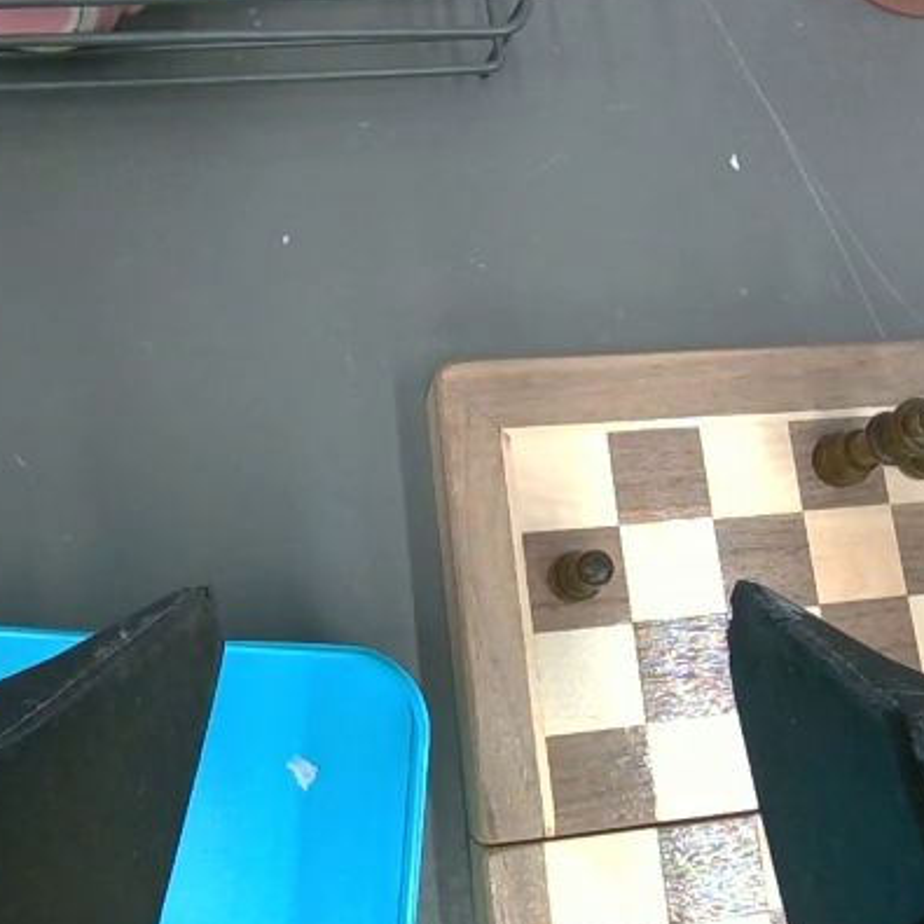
Question: Would the blue tray at column 288, row 922 sit on the right once the photo is rotated through 180 degrees?
Answer: yes

Question: If I add a logo on one half, which half keeps it off the part of the blue tray at column 288, row 922, right or left?
Answer: right

